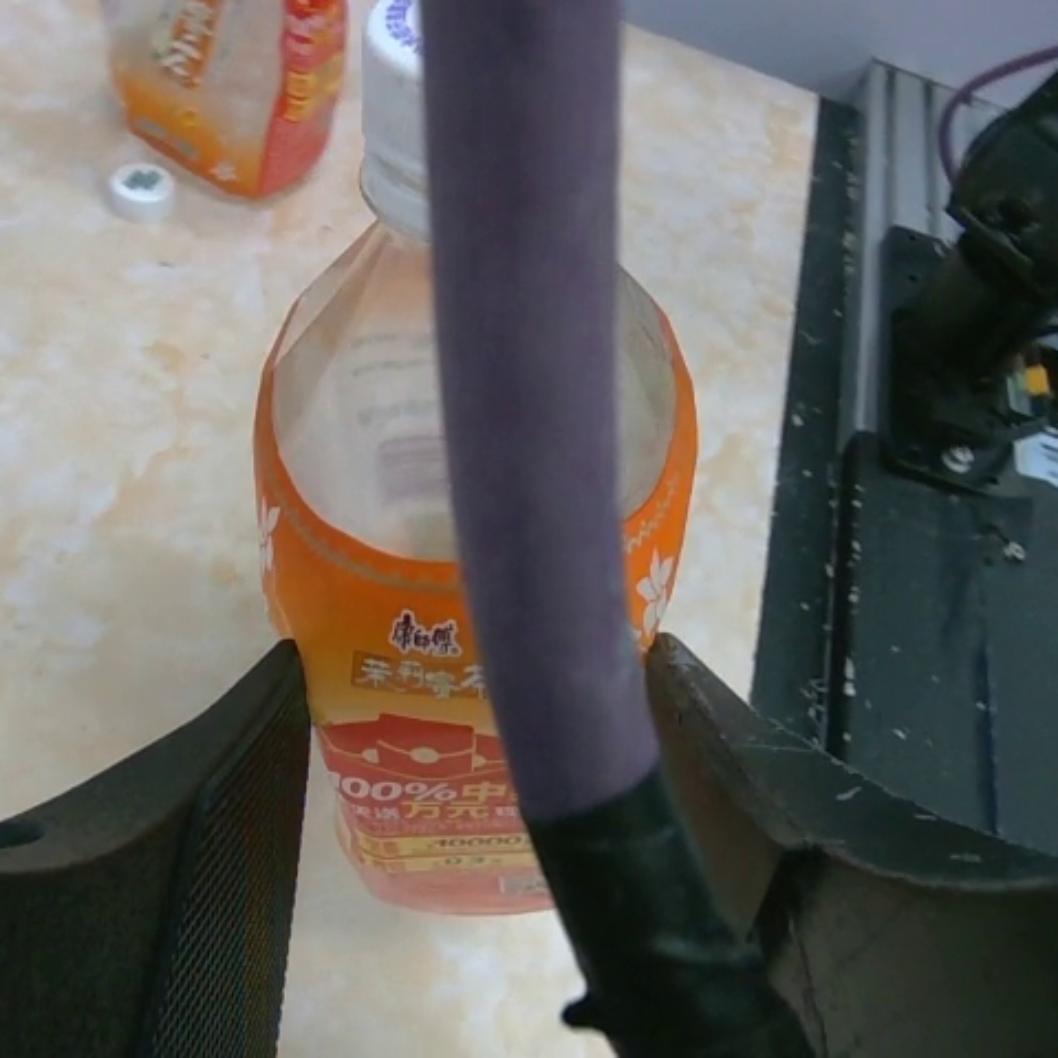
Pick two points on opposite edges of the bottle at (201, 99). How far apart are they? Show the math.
True size ≈ 10.6 cm
Opposite edges: (122, 99), (336, 99)
Size in the image = 336 - 122 = 214 px
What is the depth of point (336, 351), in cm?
13.3
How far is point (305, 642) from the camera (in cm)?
13.8
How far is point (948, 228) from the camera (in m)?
0.592
